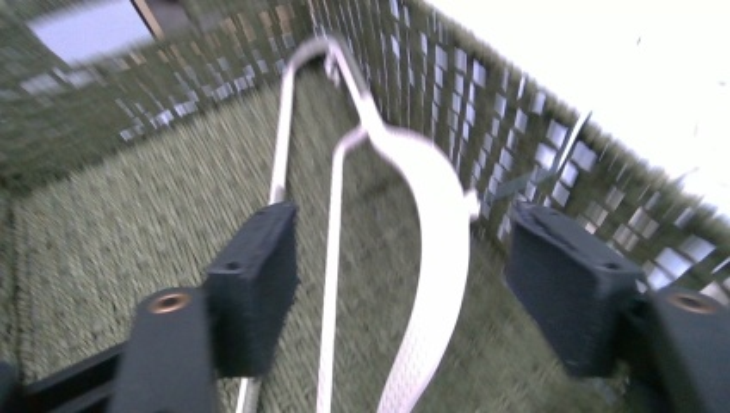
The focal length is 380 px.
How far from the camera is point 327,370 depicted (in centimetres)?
19.1

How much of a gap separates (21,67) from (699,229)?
33.5 cm

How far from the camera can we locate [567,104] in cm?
11.9

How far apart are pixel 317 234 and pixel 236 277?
0.168 m

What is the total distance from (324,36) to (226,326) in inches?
10.48

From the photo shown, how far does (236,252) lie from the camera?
0.075 metres

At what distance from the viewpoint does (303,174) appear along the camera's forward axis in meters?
0.259

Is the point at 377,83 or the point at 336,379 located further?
the point at 377,83

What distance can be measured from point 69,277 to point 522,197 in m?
0.268

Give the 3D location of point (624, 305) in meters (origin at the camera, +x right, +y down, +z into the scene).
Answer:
(0.046, 0.018, 0.067)

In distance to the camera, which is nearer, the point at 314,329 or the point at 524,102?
the point at 524,102

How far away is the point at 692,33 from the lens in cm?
31.4

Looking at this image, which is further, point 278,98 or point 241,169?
point 278,98

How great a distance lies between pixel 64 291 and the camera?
0.227m

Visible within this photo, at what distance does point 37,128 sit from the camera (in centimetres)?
25.1

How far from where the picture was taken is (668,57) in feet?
0.982

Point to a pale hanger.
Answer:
(436, 233)

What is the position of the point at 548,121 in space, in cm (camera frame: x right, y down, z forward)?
(6.3, -3.0, 12.9)
